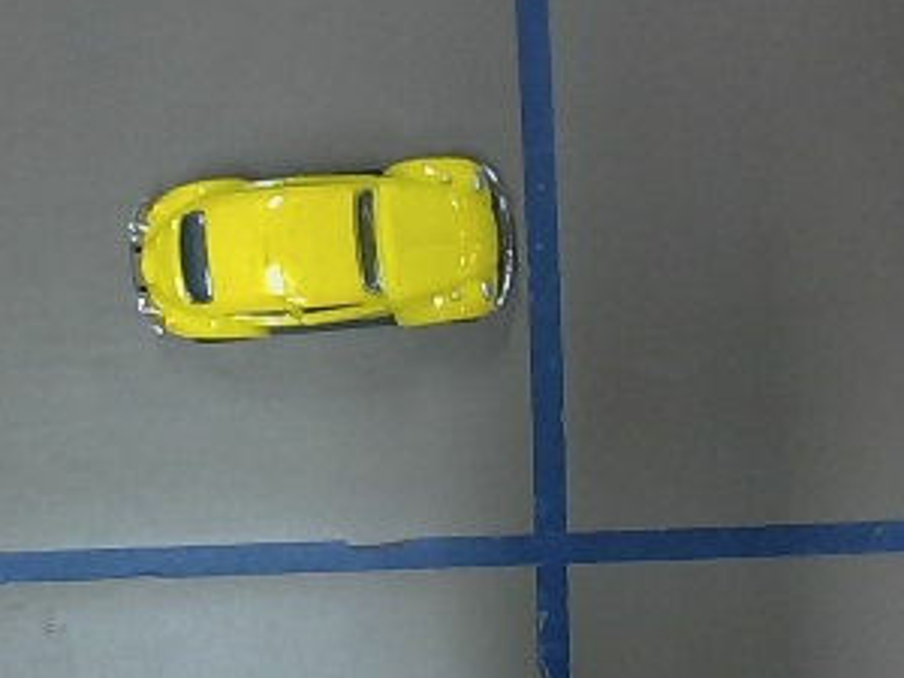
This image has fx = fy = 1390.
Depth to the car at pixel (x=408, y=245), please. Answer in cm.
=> about 40.8 cm
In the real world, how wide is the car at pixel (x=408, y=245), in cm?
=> about 4.4 cm
